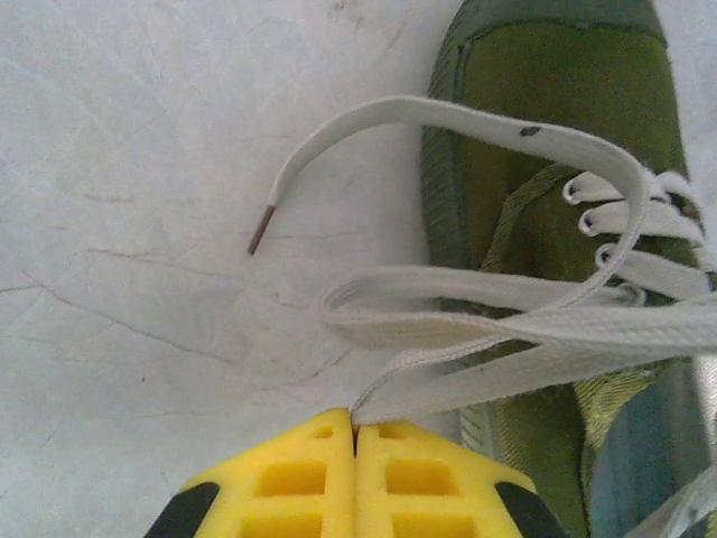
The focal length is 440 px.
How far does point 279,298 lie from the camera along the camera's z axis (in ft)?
0.483

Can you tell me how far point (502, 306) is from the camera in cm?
12.3

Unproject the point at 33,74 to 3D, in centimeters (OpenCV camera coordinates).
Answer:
(-9.4, -5.8, 12.9)

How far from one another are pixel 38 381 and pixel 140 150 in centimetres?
7.4

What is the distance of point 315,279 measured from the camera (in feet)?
0.498

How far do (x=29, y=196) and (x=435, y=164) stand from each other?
12.3 centimetres

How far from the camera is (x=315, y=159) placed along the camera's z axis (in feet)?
0.507

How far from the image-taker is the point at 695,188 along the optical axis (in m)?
0.215

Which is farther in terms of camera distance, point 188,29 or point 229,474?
point 188,29

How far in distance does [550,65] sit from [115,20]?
0.460ft

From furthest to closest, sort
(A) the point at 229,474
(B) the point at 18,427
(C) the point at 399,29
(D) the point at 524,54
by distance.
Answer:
(C) the point at 399,29 > (D) the point at 524,54 > (B) the point at 18,427 > (A) the point at 229,474

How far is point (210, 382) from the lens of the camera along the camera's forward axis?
0.139 meters

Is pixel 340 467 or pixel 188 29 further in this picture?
pixel 188 29

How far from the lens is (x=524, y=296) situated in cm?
11.7

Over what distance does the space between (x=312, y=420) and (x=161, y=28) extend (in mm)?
133

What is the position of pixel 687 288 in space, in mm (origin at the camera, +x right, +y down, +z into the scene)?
(81, 4, 105)

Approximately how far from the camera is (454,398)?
0.272 ft
